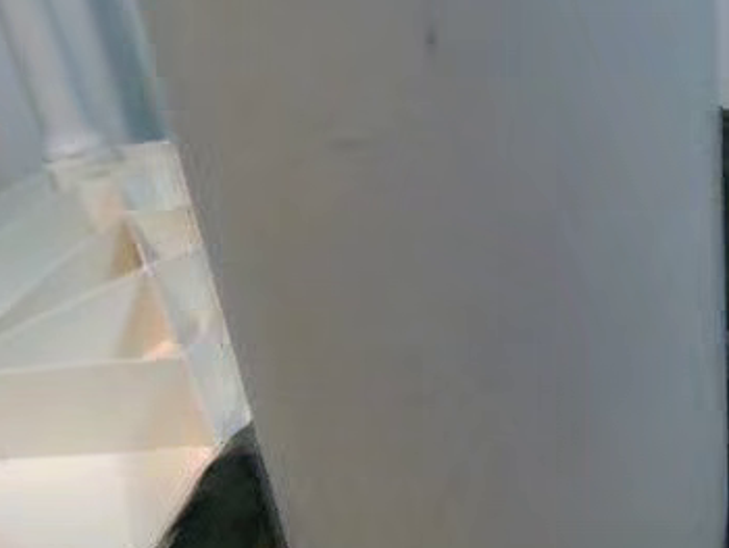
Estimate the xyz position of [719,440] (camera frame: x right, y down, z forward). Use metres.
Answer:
(0.027, 0.013, 0.062)

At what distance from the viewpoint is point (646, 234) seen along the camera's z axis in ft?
0.183

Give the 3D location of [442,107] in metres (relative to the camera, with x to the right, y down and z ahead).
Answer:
(0.005, -0.010, 0.052)

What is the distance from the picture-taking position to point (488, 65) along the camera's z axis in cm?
5.2

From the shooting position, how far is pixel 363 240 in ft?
0.179

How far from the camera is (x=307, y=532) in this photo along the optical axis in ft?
0.206

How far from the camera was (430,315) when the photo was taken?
54 mm

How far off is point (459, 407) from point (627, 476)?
0.043ft

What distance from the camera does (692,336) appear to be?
0.059 meters

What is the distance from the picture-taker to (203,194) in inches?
2.43

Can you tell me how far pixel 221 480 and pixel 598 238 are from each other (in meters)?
0.037

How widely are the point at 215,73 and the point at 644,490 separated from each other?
41mm

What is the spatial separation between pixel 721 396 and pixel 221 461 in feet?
0.137

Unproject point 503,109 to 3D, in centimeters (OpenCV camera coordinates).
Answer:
(0.9, -1.0, 5.3)

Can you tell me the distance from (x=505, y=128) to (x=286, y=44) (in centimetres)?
1.5

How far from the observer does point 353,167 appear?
54 mm

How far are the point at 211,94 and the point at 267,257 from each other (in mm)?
12

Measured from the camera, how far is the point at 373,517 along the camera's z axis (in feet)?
0.193
